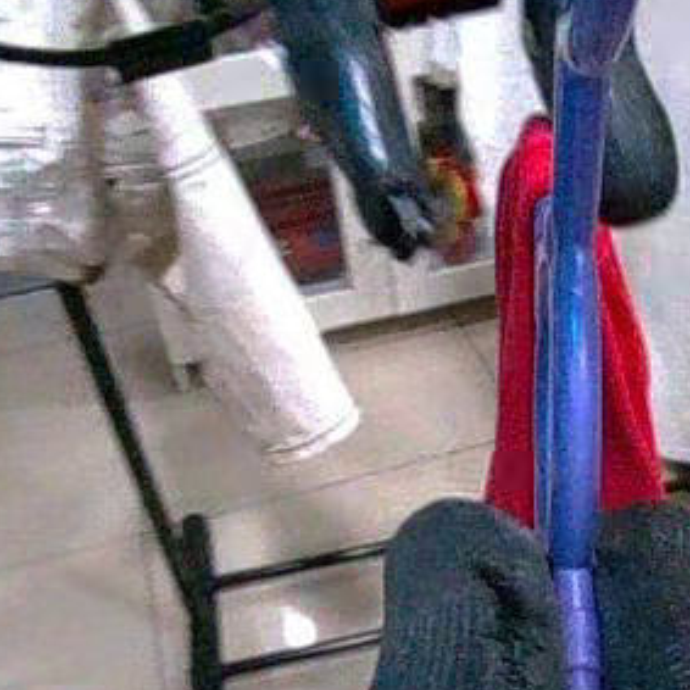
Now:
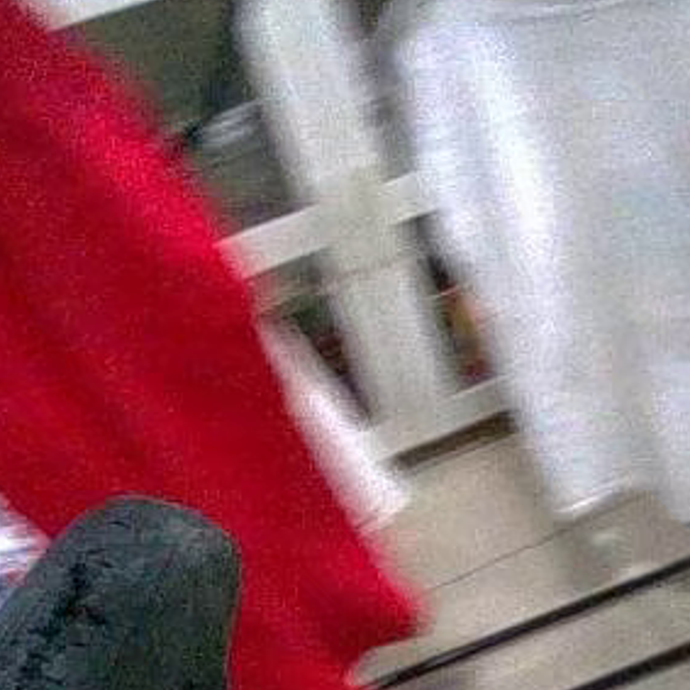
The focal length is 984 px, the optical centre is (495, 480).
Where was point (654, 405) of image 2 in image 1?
[643, 339]
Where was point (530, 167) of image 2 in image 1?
hidden
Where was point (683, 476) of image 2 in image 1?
[656, 414]
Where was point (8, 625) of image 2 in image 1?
on the gripper
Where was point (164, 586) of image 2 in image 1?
on the gripper
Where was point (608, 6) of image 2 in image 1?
out of view
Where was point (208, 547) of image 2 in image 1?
on the gripper
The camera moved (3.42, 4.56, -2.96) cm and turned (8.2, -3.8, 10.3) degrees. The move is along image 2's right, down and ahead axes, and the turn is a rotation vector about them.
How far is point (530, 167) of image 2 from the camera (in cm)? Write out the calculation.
Same point in image 1: hidden, so can't triangulate
Depth by eye ≈ 94.5 cm
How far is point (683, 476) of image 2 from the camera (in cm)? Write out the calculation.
Same point in image 1: (656, 414)
Lens distortion: small
Without the rotation = (656, 414) rotated by (-8.2, 3.8, -10.3) degrees = (721, 520)
Parallax in y = 520 - 476 = 44 px
Pixels from centre = 520 - 480 = 40 px
Depth = (focal length * move down - pixels from centre * move ahead) / parallax = (984 * 4.56 - 40 * (-2.96)) / 44 = (4487.04 - (-118.4)) / 44 = 4605.44 / 44 = 104.7 cm
